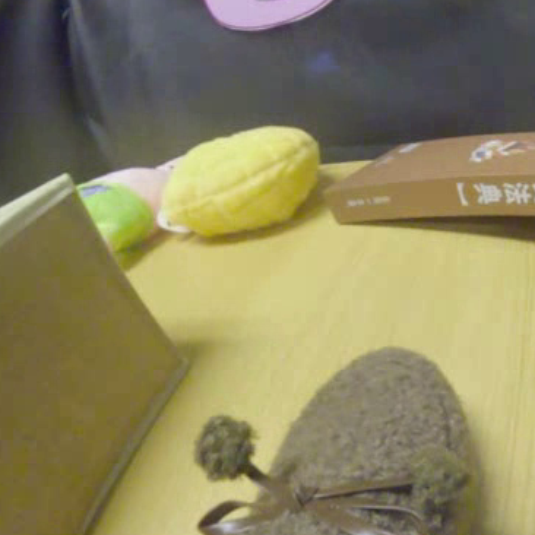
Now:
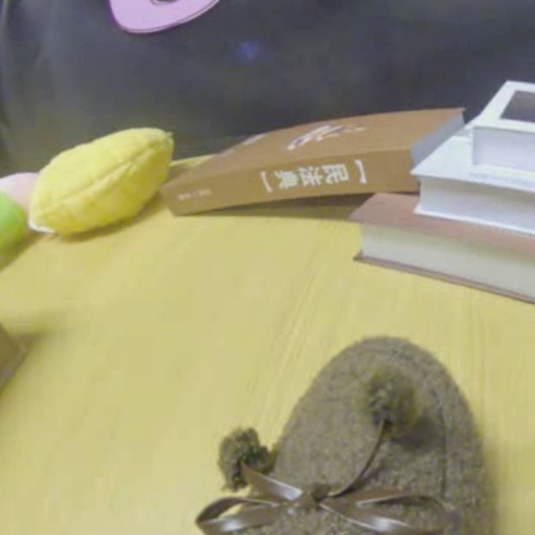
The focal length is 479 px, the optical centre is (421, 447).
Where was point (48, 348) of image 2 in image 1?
[219, 362]
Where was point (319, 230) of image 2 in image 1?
[522, 252]
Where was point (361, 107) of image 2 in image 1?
[498, 123]
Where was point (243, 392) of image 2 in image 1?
[502, 426]
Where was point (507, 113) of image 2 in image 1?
out of view
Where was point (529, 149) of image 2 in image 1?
out of view
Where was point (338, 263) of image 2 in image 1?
out of view
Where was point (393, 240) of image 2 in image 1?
out of view
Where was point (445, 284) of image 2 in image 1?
out of view
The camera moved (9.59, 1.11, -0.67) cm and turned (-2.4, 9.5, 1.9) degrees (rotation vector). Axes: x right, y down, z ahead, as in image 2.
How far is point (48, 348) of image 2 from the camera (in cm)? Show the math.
In image 1: (219, 362)
Lens distortion: too large to triangulate
Estimated depth ≈ 27.7 cm
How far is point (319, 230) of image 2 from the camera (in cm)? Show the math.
In image 1: (522, 252)
Lens distortion: too large to triangulate
Estimated depth ≈ 33.1 cm
